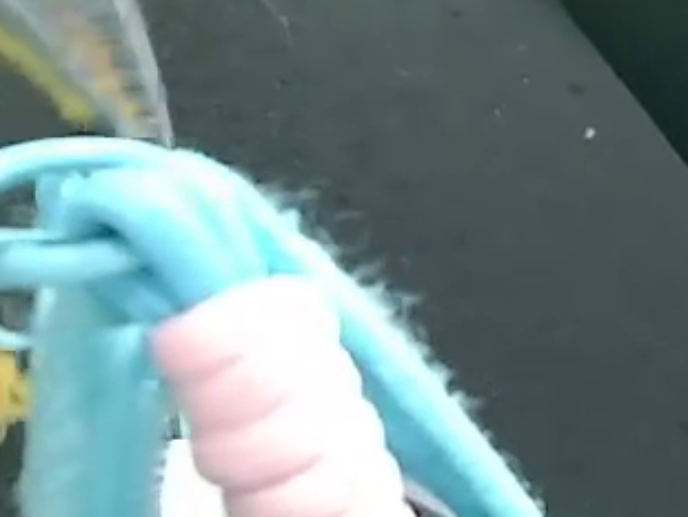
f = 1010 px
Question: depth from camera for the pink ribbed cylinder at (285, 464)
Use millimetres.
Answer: Close to 95 mm.

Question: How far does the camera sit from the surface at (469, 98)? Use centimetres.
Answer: The surface at (469, 98) sits about 44.8 cm away.

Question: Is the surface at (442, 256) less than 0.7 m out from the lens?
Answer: Yes.

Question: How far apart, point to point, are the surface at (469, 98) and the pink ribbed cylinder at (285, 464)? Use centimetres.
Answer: 36.9 cm or so.

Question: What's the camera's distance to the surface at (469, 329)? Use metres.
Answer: Estimated at 0.375 m.

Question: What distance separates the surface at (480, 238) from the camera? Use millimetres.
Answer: 404 mm.

